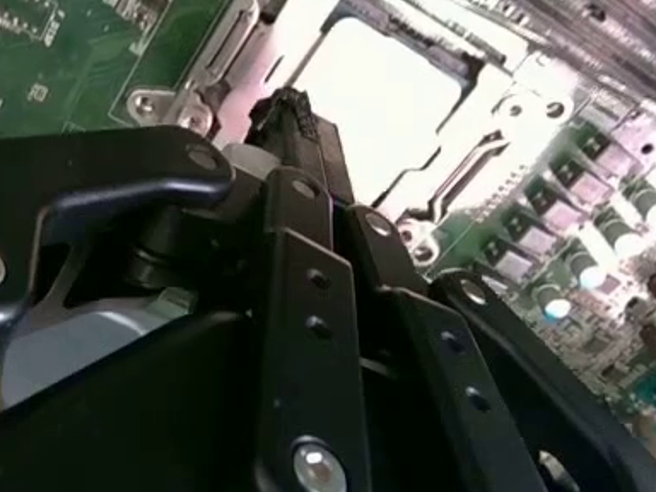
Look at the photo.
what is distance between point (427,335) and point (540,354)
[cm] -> about 3.0 centimetres
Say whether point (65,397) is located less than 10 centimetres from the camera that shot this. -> yep
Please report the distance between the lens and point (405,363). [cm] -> about 9.6 centimetres
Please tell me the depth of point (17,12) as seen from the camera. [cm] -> about 15.6 centimetres
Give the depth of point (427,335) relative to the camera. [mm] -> about 97 millimetres
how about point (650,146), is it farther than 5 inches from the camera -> yep
